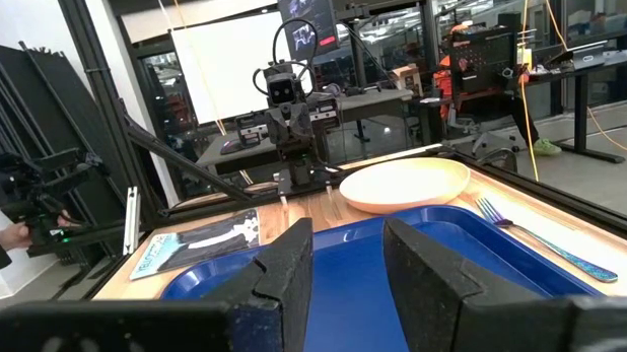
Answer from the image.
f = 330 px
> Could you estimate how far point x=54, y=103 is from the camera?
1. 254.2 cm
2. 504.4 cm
1.
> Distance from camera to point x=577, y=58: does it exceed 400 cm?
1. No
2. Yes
1.
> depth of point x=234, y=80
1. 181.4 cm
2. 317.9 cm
2.
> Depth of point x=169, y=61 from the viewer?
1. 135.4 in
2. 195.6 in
1.
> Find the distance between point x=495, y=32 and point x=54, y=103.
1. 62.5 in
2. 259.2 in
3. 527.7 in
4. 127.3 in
4.
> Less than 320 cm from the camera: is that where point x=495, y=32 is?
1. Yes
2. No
1.
